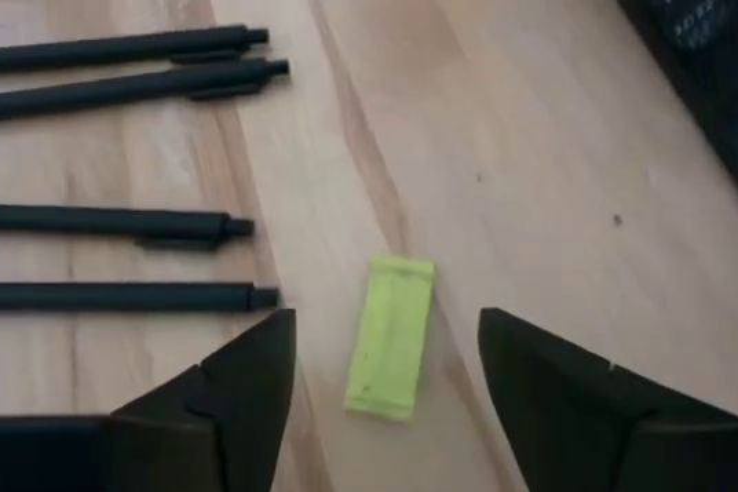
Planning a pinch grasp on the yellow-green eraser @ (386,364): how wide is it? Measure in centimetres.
2.0 centimetres

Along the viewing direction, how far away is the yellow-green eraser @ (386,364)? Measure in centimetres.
13.4 centimetres

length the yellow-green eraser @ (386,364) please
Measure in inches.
1.9 inches

